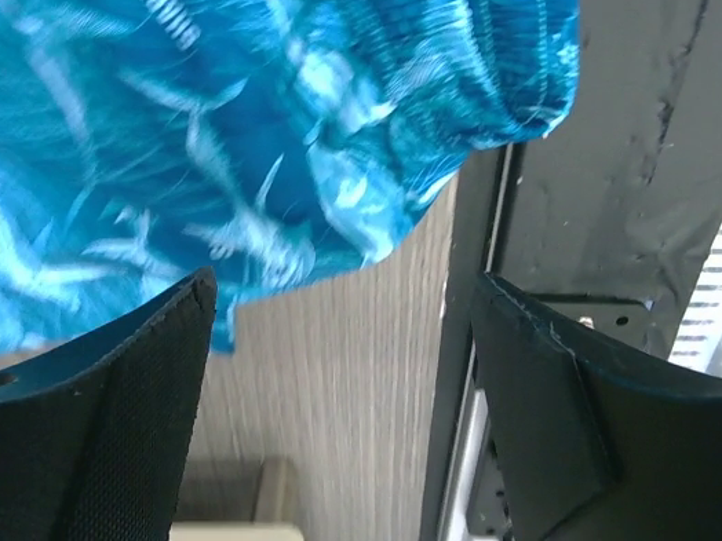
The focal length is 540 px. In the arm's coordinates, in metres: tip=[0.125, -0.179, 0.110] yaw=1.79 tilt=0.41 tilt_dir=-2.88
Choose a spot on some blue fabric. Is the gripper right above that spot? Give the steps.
Blue fabric: pixel (239, 76)
Spot straight below the gripper: (353, 173)
Gap right in the picture ≈ -0.041 m
Gap up in the picture ≈ 0.041 m
Picture right, in the arm's axes = (cos(yaw), sin(yaw)) = (cos(1.79), sin(1.79)) = (-0.217, 0.976)
Picture up, in the arm's axes = (-sin(yaw), cos(yaw)) = (-0.976, -0.217)
Move = gap right × picture right + gap up × picture up = -0.041 × (-0.217, 0.976) + 0.041 × (-0.976, -0.217) = (-0.031, -0.049) m
Goal = tip + move = (0.125, -0.179) + (-0.031, -0.049) = (0.094, -0.228) m
Distance to move = √((-0.031)² + (-0.049)²) = 0.058 m
Lined up (within 0.02 m)? 0.058 ≥ 0.02, so no
